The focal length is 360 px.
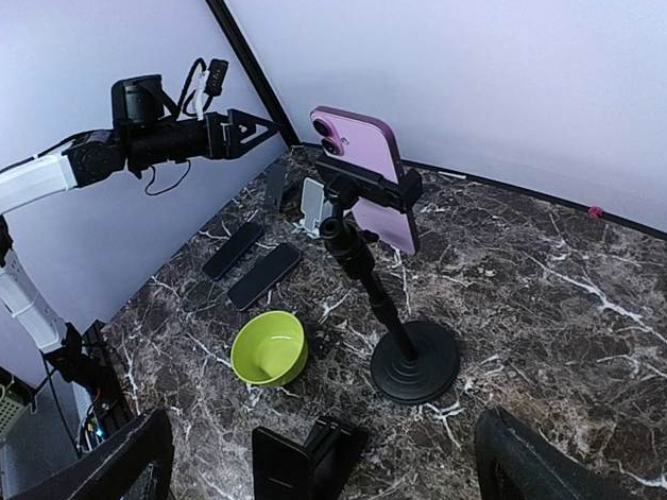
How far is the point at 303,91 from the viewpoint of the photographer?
32.30 inches

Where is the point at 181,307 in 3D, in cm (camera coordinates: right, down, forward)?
(-30.5, 11.5, 68.0)

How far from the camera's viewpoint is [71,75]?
575 millimetres

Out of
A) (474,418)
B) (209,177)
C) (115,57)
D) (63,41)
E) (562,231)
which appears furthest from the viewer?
(209,177)

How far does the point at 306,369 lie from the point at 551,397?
31.9cm

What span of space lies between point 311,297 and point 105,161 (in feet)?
1.202

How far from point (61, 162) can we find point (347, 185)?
0.390 m

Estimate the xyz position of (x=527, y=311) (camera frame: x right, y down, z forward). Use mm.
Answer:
(247, 78, 415)

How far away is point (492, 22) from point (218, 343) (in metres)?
0.649

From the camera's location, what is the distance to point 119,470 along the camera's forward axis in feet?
0.205

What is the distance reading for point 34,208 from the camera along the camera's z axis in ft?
1.977

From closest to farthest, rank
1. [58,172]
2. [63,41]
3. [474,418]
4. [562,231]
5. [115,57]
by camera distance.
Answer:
[474,418]
[58,172]
[562,231]
[63,41]
[115,57]

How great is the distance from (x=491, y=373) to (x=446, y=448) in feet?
0.336

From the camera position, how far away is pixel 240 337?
503 mm

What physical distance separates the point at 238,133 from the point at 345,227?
10.65 inches

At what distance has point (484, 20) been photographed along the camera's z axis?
1.332 ft

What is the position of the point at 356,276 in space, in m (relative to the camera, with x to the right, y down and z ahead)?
(0.019, 0.022, 0.302)

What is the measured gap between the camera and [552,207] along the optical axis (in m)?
0.502

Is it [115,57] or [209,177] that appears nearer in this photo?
[115,57]

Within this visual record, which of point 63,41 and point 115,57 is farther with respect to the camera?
point 115,57

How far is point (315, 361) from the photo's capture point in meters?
0.489

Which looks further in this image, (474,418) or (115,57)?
(115,57)

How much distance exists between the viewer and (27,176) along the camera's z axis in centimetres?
36.2
